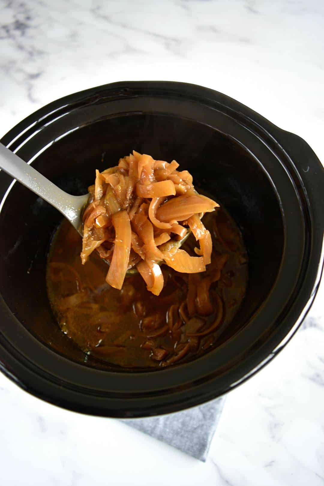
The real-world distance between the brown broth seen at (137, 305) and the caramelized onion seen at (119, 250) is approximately 90mm.
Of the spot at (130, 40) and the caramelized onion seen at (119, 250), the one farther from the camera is the spot at (130, 40).
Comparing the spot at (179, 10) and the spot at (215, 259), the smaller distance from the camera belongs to the spot at (215, 259).
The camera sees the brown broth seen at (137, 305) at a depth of 643mm.
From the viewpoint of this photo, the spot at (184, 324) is 631mm away.
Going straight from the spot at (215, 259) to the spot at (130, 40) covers 310mm.
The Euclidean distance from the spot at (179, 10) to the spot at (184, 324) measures 405mm.
